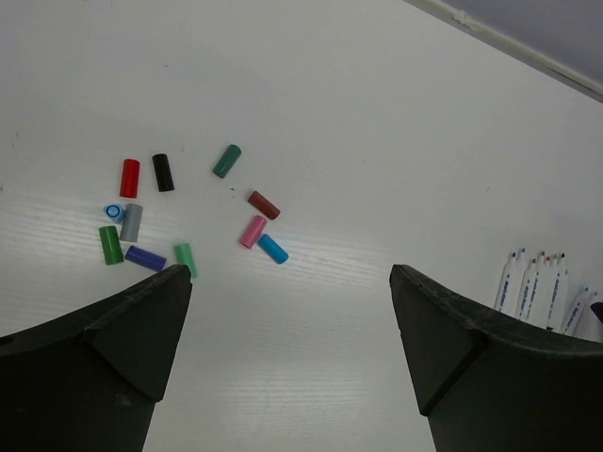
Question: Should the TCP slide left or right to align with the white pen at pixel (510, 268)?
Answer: right

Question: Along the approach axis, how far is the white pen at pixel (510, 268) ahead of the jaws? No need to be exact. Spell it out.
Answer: one hundred seventy millimetres

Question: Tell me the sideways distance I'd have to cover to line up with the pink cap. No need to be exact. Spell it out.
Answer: left by thirty-eight millimetres

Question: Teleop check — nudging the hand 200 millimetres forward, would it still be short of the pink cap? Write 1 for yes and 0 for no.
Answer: 0

